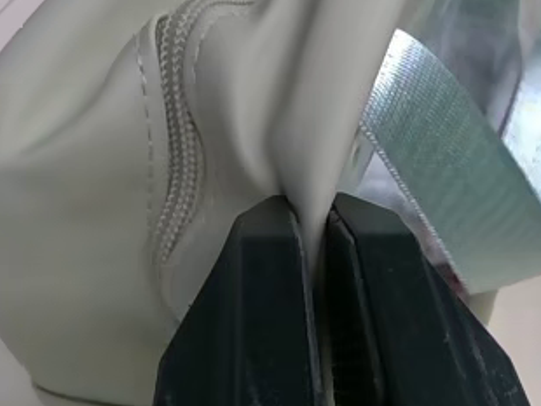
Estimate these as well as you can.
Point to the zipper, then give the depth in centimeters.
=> <177, 135>, 11 centimeters
